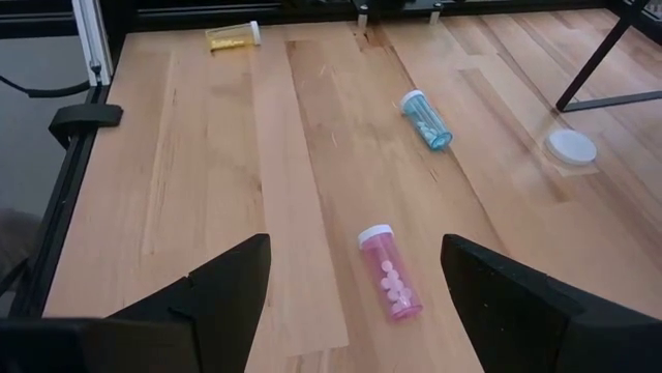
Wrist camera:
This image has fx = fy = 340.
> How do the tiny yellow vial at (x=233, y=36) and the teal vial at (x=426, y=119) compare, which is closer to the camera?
The teal vial.
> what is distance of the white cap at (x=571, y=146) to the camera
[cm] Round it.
33 centimeters.
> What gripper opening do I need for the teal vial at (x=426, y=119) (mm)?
26 millimeters.
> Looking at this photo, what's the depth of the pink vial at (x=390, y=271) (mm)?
241 millimeters.
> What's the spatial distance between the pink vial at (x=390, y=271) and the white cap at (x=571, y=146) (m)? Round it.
0.24 meters.
